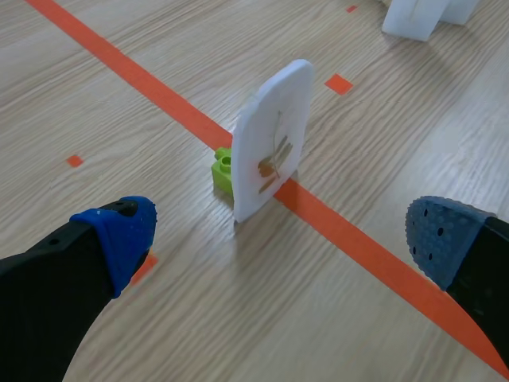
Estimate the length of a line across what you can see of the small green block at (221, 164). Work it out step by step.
Real span ≈ 2.8 cm
Edges: (220, 148), (223, 191)
Span in the image = √((223 - 220)² + (191 - 148)²) = 43 px
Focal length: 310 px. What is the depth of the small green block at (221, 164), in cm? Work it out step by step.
Distance = focal length · real span / span in the image = 310 · 2.8 / 43 = 20.2 cm
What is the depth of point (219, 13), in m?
0.291
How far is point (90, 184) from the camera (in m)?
0.202
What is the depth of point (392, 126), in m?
0.238
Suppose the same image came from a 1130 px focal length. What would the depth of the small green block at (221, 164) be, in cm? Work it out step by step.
Distance = focal length · real span / span in the image = 1130 · 2.8 / 43 = 73.6 cm
